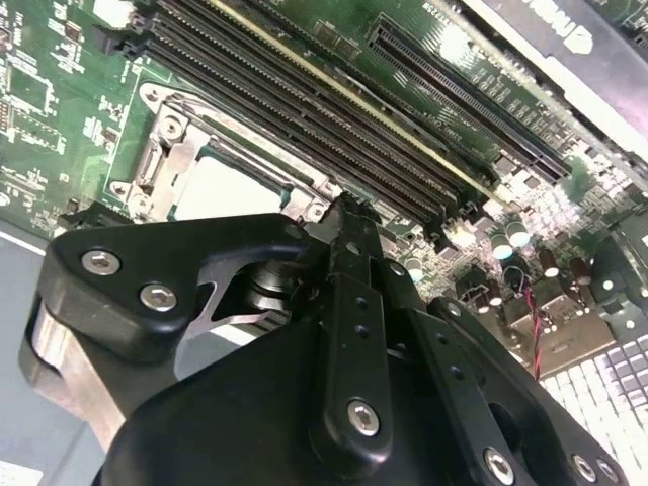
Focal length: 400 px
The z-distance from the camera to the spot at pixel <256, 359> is 72mm.
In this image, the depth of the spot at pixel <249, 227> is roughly 101mm.
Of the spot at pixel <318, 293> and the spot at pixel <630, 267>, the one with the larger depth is the spot at pixel <630, 267>.
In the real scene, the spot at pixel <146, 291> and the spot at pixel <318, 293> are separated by 44mm, point to point.
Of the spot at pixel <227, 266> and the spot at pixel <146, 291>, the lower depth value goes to the spot at pixel <146, 291>.
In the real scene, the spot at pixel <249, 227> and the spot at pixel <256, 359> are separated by 39mm, point to point.
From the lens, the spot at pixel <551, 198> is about 166mm away.
